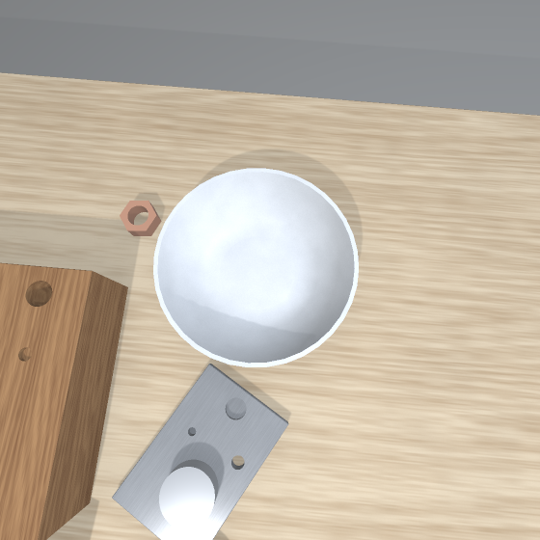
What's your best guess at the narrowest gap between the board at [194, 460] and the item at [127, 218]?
approx. 11.4 cm
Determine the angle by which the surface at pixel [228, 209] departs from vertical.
approx. 44 degrees
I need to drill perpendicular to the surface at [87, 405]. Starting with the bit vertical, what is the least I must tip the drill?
approx. 90 degrees
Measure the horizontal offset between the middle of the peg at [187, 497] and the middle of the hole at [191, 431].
approx. 3.6 cm
